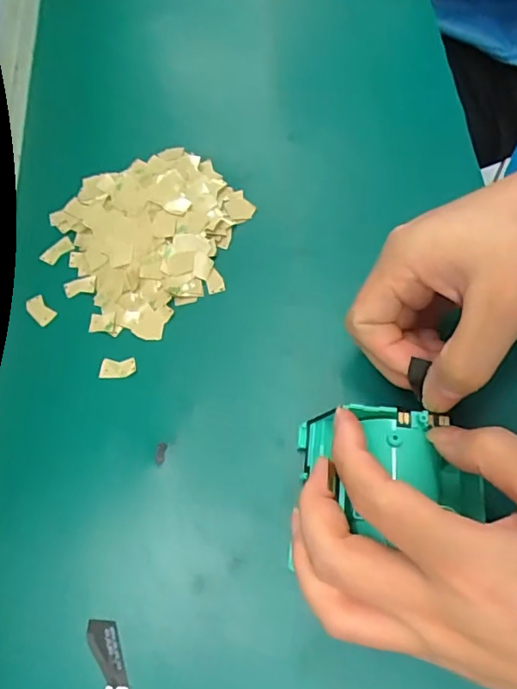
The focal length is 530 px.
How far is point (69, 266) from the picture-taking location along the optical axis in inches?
12.88

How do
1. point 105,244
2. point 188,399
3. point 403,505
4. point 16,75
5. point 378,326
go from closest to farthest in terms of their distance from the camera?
point 403,505
point 378,326
point 188,399
point 105,244
point 16,75

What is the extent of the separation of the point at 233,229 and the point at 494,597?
23.9 cm

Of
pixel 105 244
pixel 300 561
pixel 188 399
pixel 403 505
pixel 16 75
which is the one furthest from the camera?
pixel 16 75

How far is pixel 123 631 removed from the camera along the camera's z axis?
249mm

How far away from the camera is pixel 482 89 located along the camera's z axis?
0.563 metres

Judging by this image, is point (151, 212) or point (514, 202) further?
point (151, 212)

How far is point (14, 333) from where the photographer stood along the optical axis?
31.1cm

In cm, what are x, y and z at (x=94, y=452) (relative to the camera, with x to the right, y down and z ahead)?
(-8.8, 5.8, 28.3)

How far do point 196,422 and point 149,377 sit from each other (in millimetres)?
38

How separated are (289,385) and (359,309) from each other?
0.226 ft

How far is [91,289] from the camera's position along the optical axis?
1.046ft

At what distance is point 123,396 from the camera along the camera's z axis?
0.963 ft

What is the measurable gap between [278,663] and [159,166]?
0.287m

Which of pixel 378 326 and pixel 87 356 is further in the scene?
pixel 87 356

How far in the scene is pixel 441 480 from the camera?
9.63 inches

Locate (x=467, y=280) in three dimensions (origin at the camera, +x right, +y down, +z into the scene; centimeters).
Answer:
(8.6, -2.6, 21.7)

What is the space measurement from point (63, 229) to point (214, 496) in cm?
19.5

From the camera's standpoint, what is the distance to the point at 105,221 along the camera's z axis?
32.8 centimetres

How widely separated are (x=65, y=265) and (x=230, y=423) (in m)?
0.147

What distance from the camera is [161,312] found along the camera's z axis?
12.18 inches

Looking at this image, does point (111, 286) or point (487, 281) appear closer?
point (487, 281)

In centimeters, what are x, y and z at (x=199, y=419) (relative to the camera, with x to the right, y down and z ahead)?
(-3.2, 4.1, 28.5)
